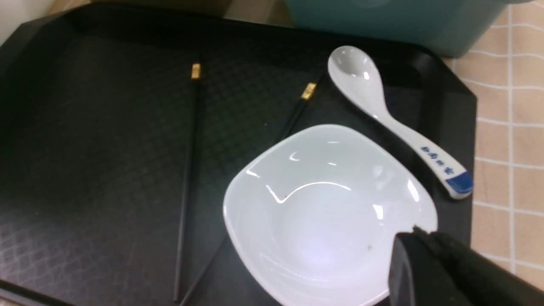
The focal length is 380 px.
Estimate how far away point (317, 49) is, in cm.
36.4
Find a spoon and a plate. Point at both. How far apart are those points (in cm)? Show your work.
Spoon: pixel (395, 123), depth ≈ 30.0 cm
Plate: pixel (323, 204), depth ≈ 28.0 cm
Offset across the image ≈ 8.4 cm
Depth offset = 30.0 - 28.0 = 2.0 cm
Distance = √(offset across the image² + depth offset²) = √(8.4² + 2.0²) = 8.6 cm
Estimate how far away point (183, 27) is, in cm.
39.0
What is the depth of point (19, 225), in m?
0.295
